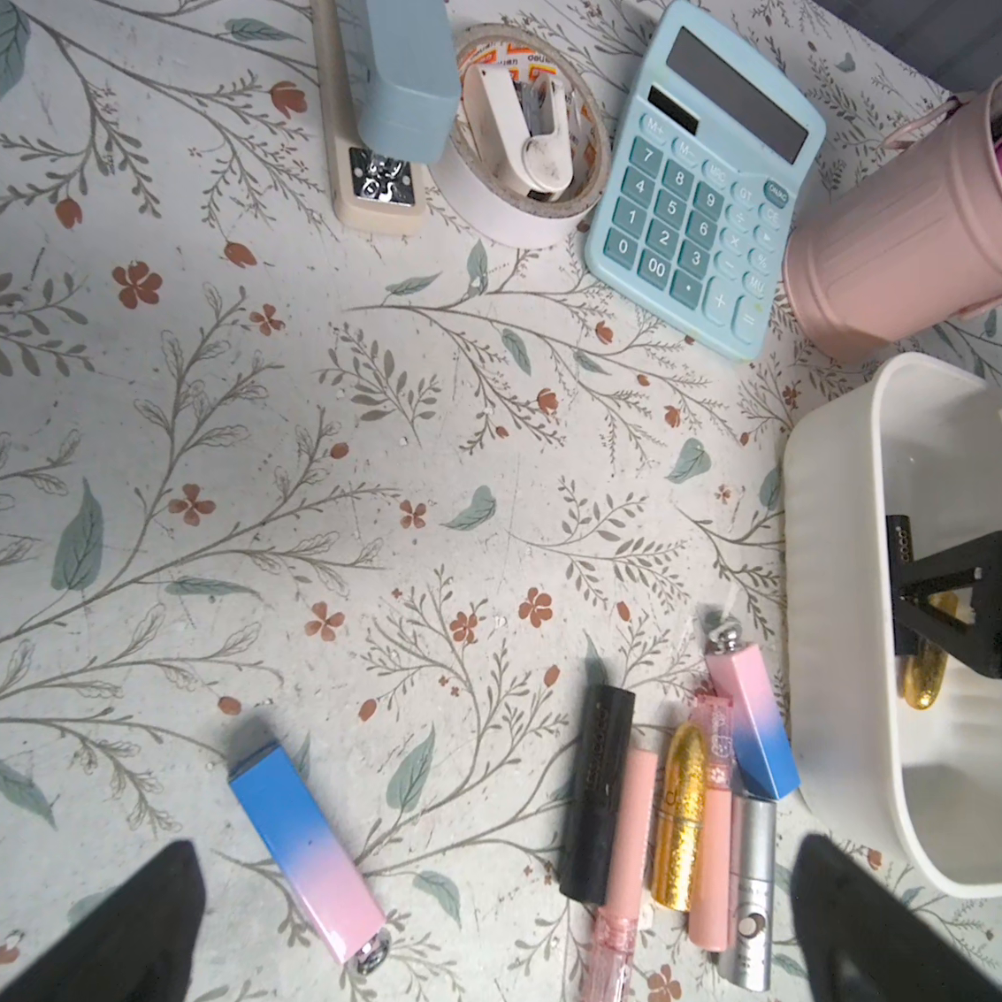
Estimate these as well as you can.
Which horizontal direction does the gold lipstick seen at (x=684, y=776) take toward the gloss tube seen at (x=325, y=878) in this image, right or left? left
To drag the light blue calculator across to the gloss tube, does it go up or down in the image? down
If the pink pen cup seen at (x=920, y=248) marks the destination, how far should the gold lipstick seen at (x=684, y=776) travel left/right, up/down and forward/back as the camera sees it? [centimeters] right: 13.6 / up: 24.1 / forward: 4.0
